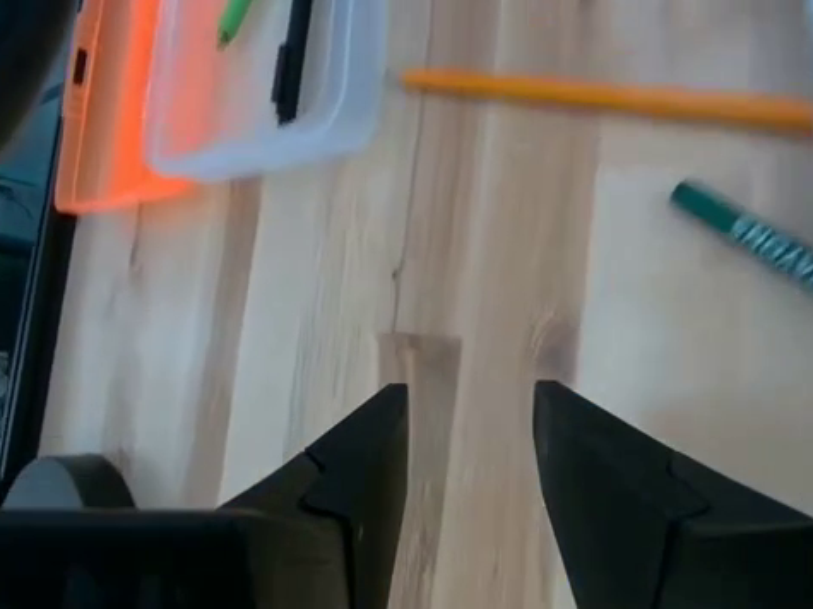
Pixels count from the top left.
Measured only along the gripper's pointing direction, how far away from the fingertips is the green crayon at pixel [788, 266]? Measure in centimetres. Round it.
4 centimeters
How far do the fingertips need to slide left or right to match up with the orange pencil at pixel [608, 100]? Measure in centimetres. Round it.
right by 5 centimeters
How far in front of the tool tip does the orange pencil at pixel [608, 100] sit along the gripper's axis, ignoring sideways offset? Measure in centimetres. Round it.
9 centimeters
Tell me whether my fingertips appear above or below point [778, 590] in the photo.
above
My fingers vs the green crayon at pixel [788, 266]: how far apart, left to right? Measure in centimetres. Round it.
right by 8 centimeters
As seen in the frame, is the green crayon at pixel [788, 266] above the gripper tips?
yes
